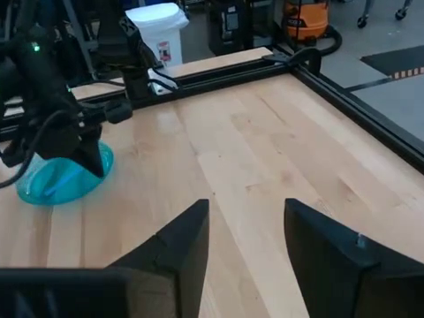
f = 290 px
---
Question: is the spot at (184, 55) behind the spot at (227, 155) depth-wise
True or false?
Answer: True.

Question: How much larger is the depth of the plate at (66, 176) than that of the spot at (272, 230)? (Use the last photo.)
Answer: It's 8 cm deeper.

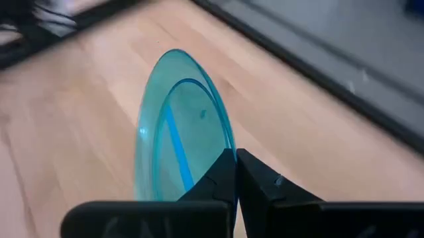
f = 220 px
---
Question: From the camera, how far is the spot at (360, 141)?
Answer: About 34 cm.

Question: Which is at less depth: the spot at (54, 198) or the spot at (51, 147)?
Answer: The spot at (54, 198), it seems.

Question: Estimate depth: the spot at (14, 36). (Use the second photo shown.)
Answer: 52 cm, roughly.

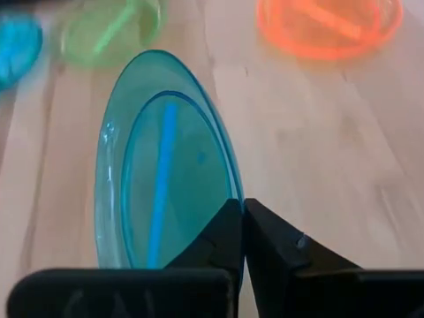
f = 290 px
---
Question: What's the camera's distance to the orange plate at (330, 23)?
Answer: Somewhere near 33 cm.

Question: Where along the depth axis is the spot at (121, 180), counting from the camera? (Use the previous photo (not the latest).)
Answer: About 32 cm.

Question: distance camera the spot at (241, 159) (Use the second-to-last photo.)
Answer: The spot at (241, 159) sits about 9 cm away.

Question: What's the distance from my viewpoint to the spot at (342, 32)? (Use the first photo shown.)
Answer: Approximately 311 cm.

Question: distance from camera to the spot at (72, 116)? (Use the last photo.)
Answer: 31 cm or so.

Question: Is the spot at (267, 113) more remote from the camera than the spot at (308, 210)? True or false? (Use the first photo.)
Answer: True.

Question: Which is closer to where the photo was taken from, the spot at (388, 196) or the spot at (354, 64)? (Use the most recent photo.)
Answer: It looks like the spot at (388, 196) is nearer.

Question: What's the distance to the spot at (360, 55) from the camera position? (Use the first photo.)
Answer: I'd estimate 267 cm.

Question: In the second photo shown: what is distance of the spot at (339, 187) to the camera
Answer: Close to 30 cm.

